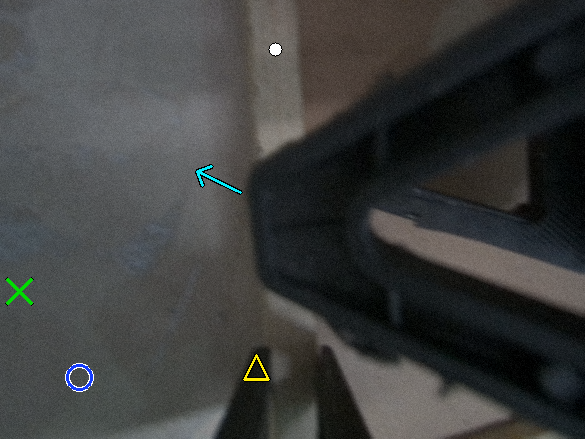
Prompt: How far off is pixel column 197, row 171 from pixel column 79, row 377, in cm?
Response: 7.4 centimetres.

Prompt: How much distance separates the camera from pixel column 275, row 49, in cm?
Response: 8.6 centimetres.

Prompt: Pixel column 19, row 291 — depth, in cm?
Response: 9.7 centimetres.

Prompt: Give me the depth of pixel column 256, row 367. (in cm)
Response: 8.6 centimetres.

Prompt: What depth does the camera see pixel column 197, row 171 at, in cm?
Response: 10.3 centimetres.

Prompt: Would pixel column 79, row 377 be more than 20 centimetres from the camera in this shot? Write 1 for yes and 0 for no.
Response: 0

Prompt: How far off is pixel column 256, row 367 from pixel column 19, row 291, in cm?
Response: 7.9 centimetres.

